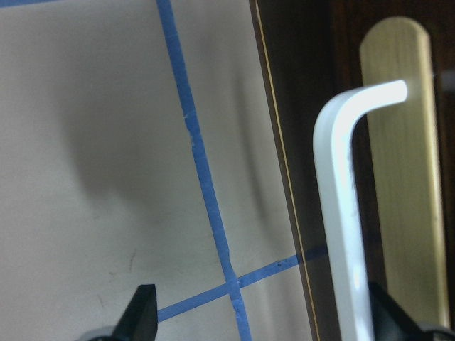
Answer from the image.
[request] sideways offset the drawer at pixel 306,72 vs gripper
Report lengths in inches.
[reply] right: 1.4
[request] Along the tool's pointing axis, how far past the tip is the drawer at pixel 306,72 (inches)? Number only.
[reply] 2.5
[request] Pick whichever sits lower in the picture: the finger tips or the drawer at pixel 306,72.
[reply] the finger tips
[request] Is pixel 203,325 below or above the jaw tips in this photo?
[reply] below
